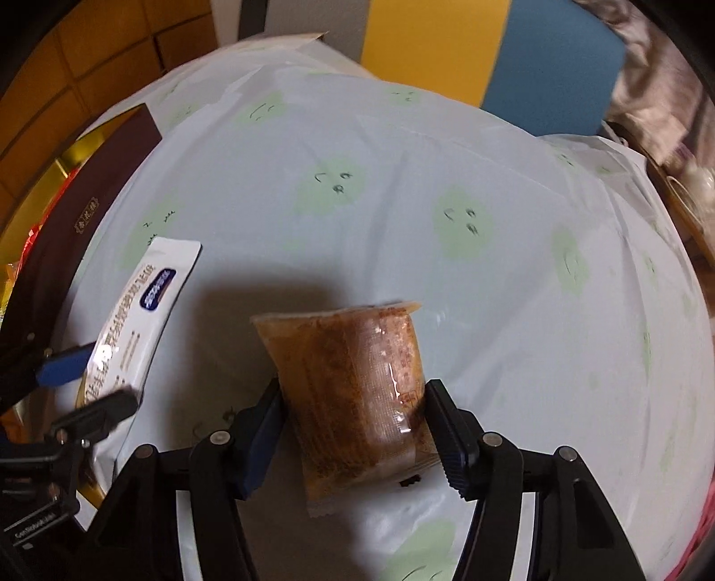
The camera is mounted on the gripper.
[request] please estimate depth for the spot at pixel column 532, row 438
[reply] Its depth is about 11.5 cm.
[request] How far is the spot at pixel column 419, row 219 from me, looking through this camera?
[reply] That's 16.2 cm.
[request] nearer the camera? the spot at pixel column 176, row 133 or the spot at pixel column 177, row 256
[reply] The spot at pixel column 177, row 256 is nearer the lens.
